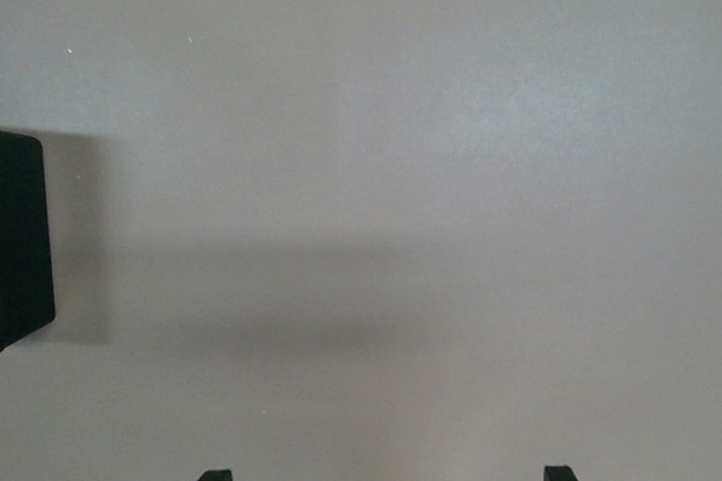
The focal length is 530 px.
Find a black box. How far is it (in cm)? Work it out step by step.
Pixel: (21, 305)
Edge pixels: (21, 135), (21, 337)
Span in the image = 337 - 135 = 202 px
Real span ≈ 22.2 cm
Distance = focal length * real span / span in the image = 530 * 22.2 / 202 = 58.2 cm
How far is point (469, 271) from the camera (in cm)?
62.5
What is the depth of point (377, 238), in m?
0.619
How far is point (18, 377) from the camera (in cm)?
67.3
